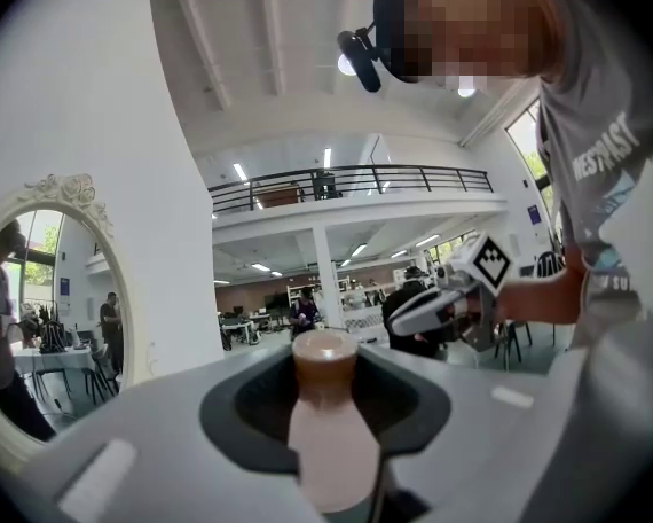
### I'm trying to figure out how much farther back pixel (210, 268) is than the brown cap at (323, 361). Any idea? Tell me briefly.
Close to 3.0 ft.

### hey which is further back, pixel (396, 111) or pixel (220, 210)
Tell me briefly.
Pixel (396, 111).

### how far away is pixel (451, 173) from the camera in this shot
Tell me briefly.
It's about 11.7 ft away.

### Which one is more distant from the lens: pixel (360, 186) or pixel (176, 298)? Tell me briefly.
The more distant is pixel (360, 186).

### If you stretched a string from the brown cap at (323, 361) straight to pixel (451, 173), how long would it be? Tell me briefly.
Somewhere around 17.1 ft.

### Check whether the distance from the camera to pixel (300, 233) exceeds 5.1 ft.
yes

